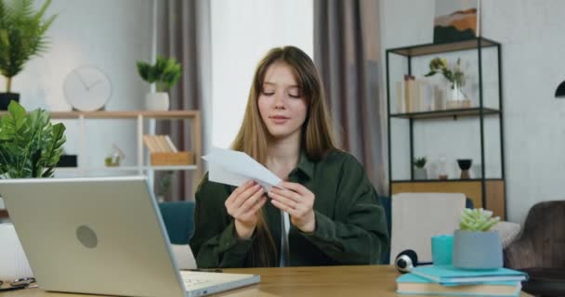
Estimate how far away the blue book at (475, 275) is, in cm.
120.0
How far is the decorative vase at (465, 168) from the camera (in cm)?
438.7
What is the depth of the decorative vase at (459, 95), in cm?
435.2
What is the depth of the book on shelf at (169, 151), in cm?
499.6
